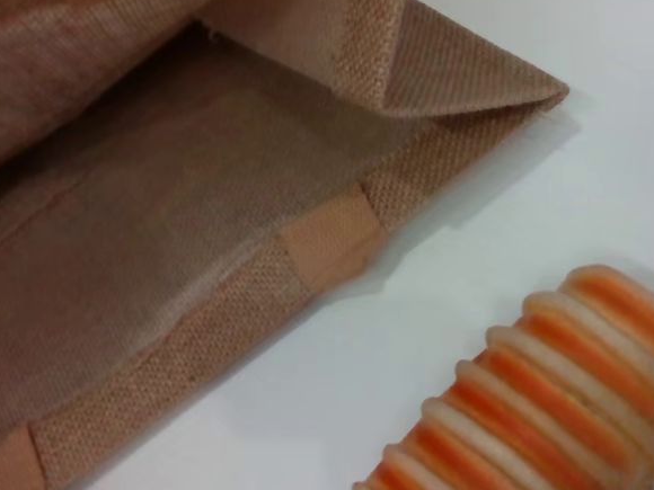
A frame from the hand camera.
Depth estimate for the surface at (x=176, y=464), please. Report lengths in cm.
The camera is 24 cm from the surface at (x=176, y=464).
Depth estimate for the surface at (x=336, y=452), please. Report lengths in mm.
Looks like 231 mm.
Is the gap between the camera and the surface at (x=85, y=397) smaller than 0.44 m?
yes
